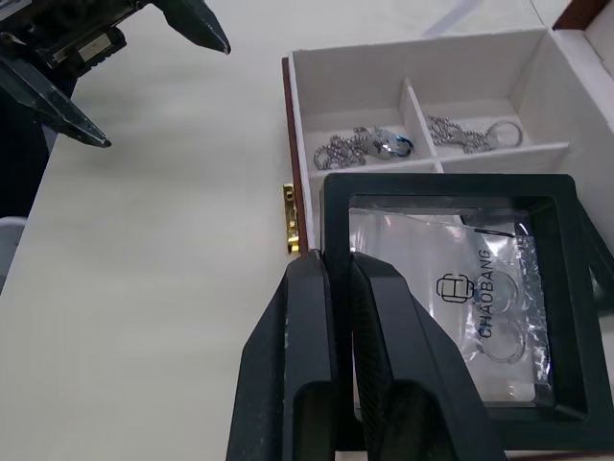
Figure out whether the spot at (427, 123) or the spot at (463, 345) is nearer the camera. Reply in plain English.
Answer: The closer one is the spot at (463, 345).
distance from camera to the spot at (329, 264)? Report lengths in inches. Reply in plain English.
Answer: Roughly 3.8in.
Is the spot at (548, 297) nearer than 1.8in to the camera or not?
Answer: no
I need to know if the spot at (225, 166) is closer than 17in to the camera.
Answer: yes
